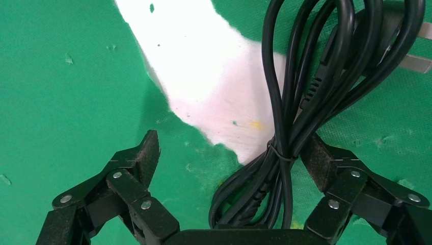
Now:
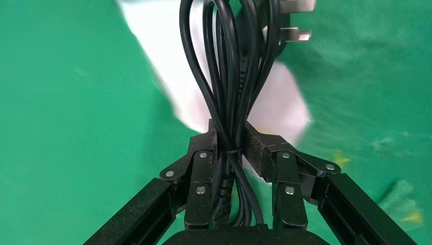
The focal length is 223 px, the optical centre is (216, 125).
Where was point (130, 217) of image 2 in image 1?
on the gripper
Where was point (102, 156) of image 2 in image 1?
[46, 132]
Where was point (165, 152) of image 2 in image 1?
[119, 127]
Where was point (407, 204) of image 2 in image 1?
hidden
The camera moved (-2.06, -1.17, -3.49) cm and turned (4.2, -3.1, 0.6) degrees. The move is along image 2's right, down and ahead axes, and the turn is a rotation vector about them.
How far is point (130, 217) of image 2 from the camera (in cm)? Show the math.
In image 1: it moves with the camera, so can't triangulate
Depth by eye ≈ 8.3 cm
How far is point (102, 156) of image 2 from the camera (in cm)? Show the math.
In image 1: (46, 132)
Lens distortion: small
With the camera's turn undone = (46, 132) rotated by (-4.2, 3.1, -0.6) degrees = (64, 150)
Parallax in x = 64 - 102 = -38 px
Pixels from centre = 64 - 216 = -152 px
Depth = (focal length × move right - pixels from centre × move ahead) / parallax = (223 × (-2.06) - (-152) × (-3.49)) / (-38) = (-459.38 - 530.48) / (-38) = -989.86 / (-38) = 26.0 cm
